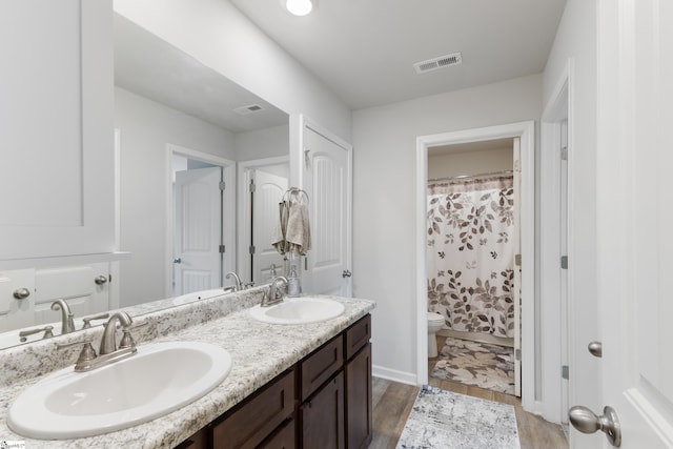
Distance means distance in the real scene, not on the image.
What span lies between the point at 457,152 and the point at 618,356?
346 cm

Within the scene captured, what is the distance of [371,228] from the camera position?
8.99 ft

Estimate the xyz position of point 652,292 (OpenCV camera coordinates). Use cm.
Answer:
(46, 10, 46)

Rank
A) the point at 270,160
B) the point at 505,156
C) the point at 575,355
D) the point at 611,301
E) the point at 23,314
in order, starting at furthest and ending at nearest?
the point at 505,156 → the point at 270,160 → the point at 575,355 → the point at 23,314 → the point at 611,301

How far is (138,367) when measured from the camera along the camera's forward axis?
957 millimetres

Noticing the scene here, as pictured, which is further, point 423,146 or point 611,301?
point 423,146

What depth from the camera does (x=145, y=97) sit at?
48.2 inches

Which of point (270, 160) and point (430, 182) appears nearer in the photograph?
point (270, 160)

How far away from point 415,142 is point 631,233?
2179mm

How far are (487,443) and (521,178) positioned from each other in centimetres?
170

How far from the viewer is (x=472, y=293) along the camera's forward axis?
3.52 metres

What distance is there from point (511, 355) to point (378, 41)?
9.93 feet

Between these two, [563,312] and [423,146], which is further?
[423,146]

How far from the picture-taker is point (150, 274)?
1.25 m

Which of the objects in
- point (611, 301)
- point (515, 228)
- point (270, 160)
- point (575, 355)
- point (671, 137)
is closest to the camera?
point (671, 137)

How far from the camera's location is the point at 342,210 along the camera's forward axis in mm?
2650

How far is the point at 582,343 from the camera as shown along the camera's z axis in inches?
52.8

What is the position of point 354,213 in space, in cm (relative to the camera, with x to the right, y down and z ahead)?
(16, -9, 281)

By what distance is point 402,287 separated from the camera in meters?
2.62

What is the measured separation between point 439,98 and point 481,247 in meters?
1.78

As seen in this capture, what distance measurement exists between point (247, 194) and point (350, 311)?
841mm

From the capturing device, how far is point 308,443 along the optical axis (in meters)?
1.18

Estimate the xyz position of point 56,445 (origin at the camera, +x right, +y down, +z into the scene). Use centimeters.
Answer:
(-52, 41, 59)
